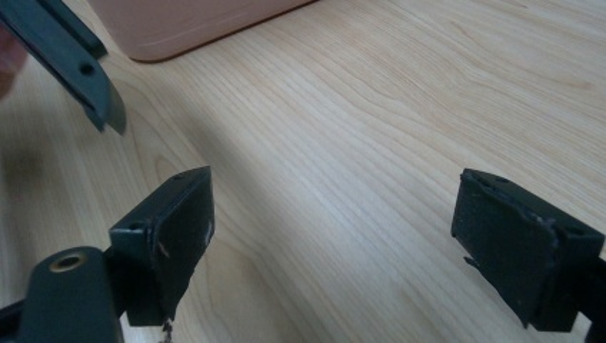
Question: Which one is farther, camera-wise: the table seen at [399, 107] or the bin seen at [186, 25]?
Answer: The bin.

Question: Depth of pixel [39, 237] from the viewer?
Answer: It's 14.4 cm away.

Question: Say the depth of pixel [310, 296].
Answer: I'd say 12.1 cm.

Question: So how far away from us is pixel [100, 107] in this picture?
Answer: Maybe 7.7 cm.

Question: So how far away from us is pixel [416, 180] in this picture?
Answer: Close to 15.0 cm.

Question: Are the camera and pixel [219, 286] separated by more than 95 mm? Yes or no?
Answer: Yes

